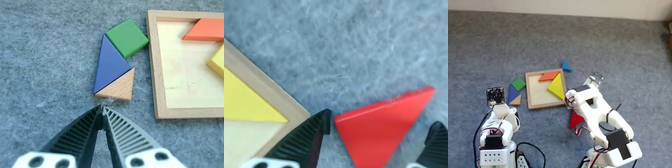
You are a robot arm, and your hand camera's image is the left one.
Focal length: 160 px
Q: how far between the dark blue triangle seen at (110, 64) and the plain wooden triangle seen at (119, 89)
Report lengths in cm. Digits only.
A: 2.5
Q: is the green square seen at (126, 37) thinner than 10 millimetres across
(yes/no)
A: no
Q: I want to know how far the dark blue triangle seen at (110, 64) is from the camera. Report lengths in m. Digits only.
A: 0.152
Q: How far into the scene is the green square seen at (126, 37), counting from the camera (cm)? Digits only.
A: 16.0
